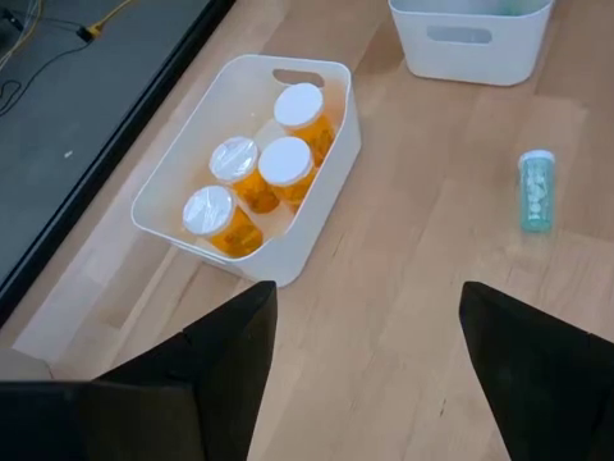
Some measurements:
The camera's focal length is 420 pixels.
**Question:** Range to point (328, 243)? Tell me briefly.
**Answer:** Point (328, 243) is at a depth of 15.0 inches.

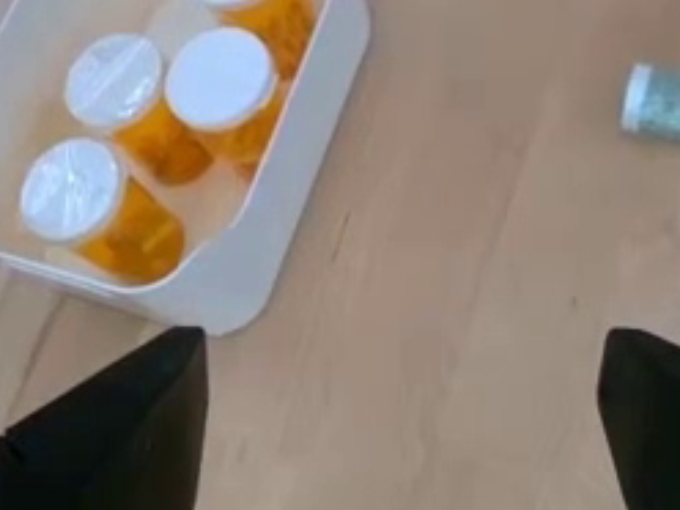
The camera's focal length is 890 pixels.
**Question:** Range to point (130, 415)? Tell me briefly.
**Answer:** Point (130, 415) is at a depth of 3.2 inches.

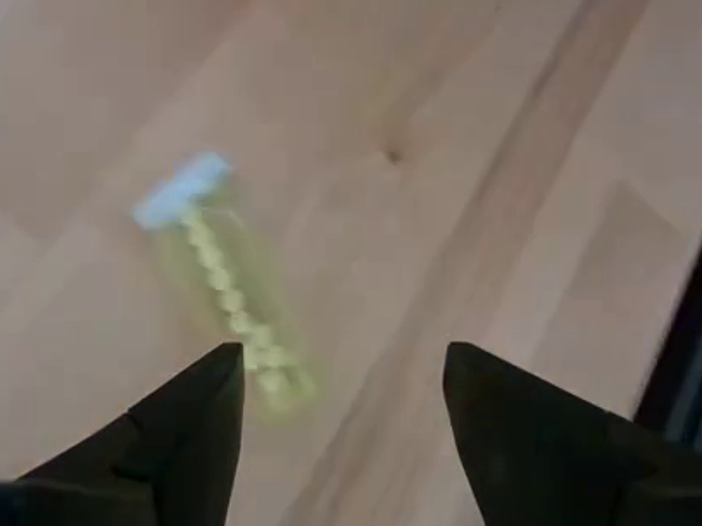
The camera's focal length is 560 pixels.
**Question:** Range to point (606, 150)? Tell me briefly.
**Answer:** Point (606, 150) is at a depth of 9.0 inches.

